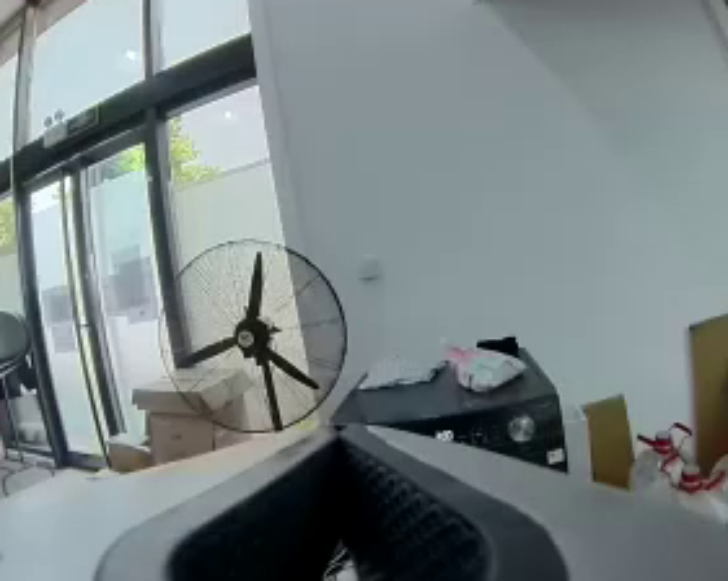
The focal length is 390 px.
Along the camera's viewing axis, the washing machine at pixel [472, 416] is 3.1 feet out.
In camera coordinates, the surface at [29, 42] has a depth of 9.3 feet.
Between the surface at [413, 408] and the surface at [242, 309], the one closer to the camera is the surface at [413, 408].
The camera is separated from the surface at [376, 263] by 6.1 feet.
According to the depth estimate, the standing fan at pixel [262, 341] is 5.6 feet from the camera.
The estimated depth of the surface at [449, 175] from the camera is 5.7 feet.
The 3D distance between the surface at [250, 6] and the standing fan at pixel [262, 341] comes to 6.1 feet.
